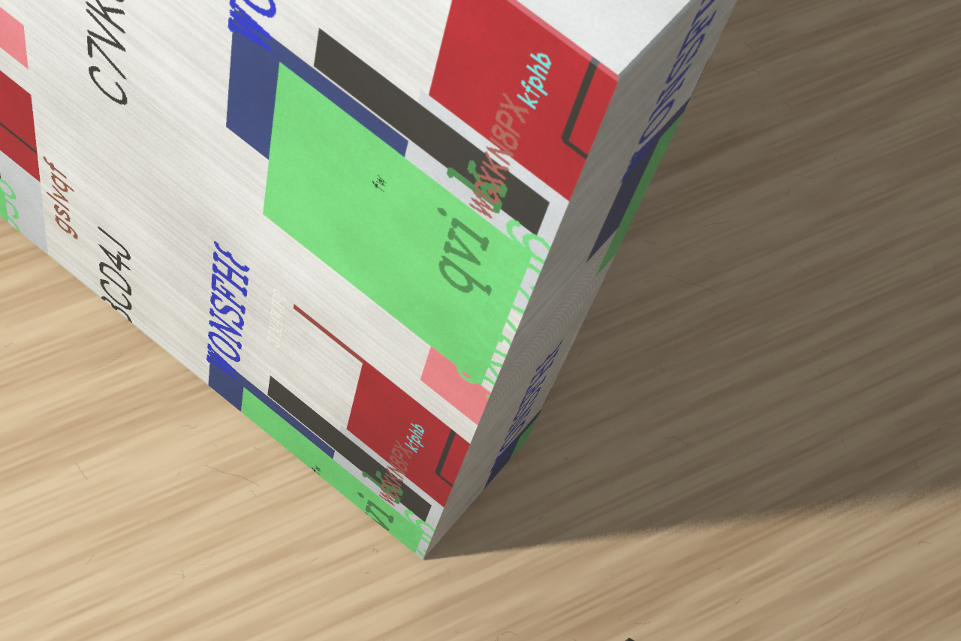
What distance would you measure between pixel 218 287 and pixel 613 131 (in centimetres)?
19.6

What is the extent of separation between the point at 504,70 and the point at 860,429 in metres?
0.312

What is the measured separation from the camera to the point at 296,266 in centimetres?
48.0

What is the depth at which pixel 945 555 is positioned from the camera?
606mm

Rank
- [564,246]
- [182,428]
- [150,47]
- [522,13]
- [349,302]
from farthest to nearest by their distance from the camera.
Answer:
[182,428] → [349,302] → [150,47] → [564,246] → [522,13]

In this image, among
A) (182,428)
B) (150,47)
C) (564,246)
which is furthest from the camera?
(182,428)

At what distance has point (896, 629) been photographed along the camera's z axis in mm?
590

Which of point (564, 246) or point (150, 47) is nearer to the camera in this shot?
point (564, 246)

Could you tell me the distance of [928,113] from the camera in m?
0.693

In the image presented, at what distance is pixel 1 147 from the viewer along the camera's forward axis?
560 millimetres

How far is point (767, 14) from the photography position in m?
0.703

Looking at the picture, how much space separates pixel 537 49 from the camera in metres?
0.342

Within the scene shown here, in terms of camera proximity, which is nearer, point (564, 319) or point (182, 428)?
point (564, 319)

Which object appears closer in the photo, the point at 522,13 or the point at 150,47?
the point at 522,13

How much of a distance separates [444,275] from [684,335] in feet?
0.708

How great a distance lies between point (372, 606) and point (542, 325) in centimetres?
15.0

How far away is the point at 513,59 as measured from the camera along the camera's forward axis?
1.148ft

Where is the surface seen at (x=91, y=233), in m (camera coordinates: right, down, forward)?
(-0.124, -0.028, 0.561)

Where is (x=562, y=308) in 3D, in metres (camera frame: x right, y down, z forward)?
(0.022, -0.003, 0.466)

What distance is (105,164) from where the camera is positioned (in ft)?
1.692

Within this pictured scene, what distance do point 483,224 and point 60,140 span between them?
18.0 centimetres

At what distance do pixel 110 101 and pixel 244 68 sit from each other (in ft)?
0.249

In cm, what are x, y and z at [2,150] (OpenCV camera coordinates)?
(-15.3, -5.4, 56.1)
